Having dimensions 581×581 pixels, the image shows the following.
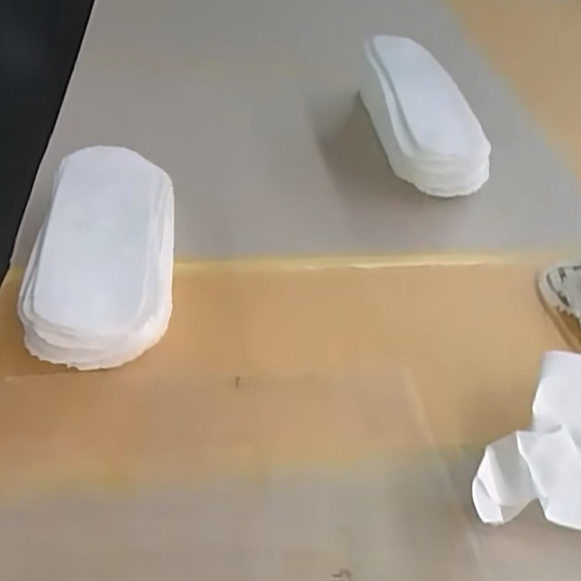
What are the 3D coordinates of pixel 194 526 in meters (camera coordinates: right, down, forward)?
(-0.052, 0.128, 0.310)

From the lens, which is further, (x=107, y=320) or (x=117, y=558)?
(x=107, y=320)

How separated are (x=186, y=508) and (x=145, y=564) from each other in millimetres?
35

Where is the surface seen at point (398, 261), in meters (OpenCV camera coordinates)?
(0.089, -0.024, 0.470)

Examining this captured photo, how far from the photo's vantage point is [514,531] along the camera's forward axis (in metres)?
0.319

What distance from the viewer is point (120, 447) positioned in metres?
0.339

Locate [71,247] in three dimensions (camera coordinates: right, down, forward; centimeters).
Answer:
(-14.7, -2.9, 38.3)

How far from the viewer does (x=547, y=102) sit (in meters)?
1.050

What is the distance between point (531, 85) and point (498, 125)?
9.8 cm

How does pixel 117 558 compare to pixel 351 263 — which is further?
pixel 351 263

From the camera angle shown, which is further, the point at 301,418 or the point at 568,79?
the point at 568,79

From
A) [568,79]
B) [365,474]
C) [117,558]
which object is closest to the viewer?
[117,558]

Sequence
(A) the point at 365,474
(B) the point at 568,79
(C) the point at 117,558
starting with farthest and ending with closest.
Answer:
(B) the point at 568,79
(A) the point at 365,474
(C) the point at 117,558

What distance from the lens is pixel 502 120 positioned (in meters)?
1.091

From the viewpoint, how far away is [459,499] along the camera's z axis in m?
0.336

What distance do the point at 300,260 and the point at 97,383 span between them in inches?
7.23

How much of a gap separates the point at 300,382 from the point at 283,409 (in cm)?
2.1

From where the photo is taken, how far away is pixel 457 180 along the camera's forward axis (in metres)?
0.493

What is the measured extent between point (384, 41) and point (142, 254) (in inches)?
13.94

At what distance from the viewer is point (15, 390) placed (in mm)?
354

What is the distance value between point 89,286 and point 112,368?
0.178ft

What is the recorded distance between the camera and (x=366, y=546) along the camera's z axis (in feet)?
1.020

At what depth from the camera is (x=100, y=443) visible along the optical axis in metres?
0.340
